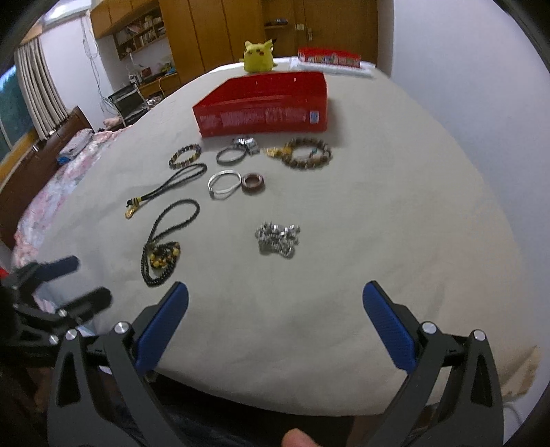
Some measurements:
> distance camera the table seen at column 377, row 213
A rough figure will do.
~22 centimetres.
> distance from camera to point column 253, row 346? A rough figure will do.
~15 centimetres.
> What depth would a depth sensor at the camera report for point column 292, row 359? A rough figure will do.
~14 centimetres.
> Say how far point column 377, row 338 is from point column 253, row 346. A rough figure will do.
~10 centimetres.
